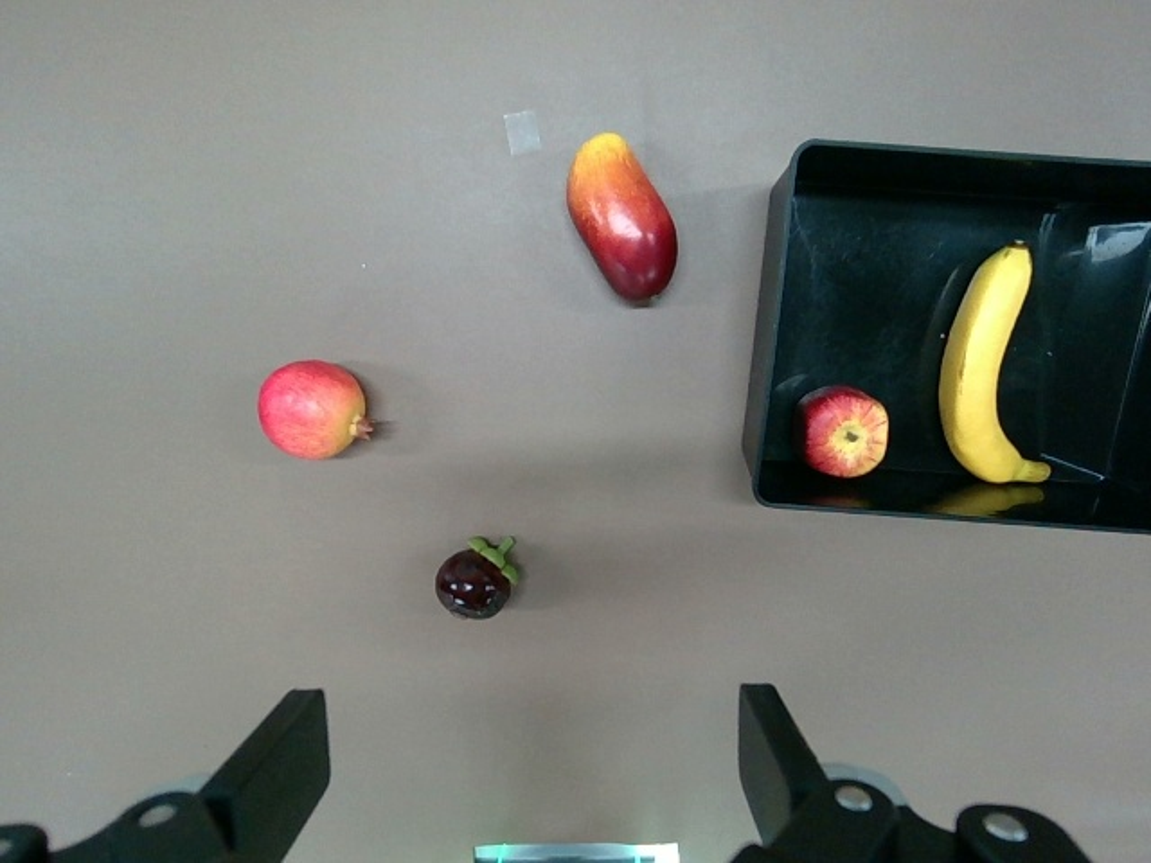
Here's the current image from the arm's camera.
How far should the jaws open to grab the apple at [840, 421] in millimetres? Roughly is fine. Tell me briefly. The physical width of the apple at [840, 421] comes out to 65 millimetres.
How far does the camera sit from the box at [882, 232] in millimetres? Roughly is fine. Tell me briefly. The camera is separated from the box at [882, 232] by 536 millimetres.
